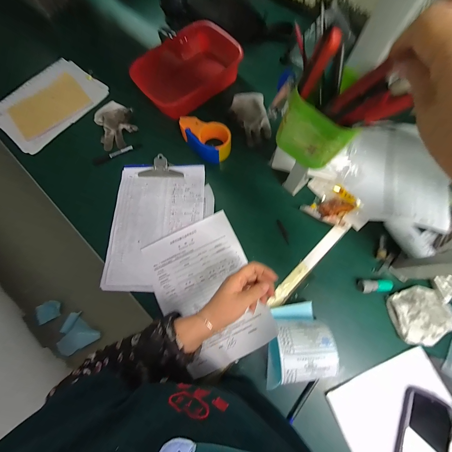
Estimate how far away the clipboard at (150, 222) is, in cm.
52.7
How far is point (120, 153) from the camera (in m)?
0.60
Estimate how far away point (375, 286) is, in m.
0.45
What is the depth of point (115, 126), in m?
0.61
